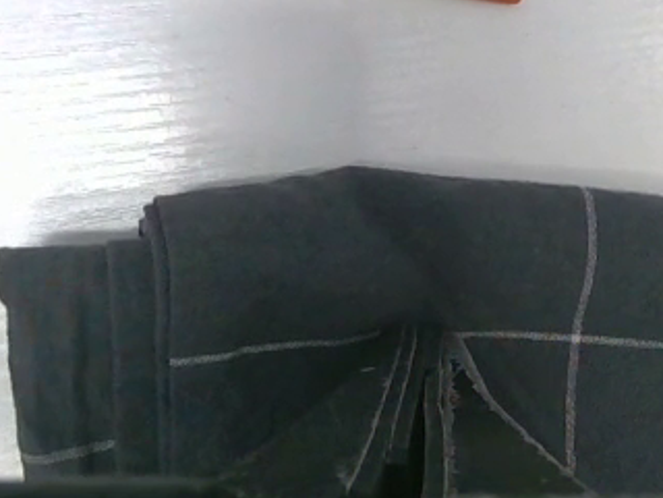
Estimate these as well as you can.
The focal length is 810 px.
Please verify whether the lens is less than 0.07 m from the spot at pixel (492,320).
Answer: nope
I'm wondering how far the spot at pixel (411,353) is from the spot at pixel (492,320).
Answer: 0.026 m
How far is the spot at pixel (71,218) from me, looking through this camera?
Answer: 0.144 m
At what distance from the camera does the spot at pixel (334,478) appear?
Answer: 0.081 m
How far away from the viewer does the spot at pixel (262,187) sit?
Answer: 0.142 m
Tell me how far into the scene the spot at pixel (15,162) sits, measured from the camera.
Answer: 0.142 m
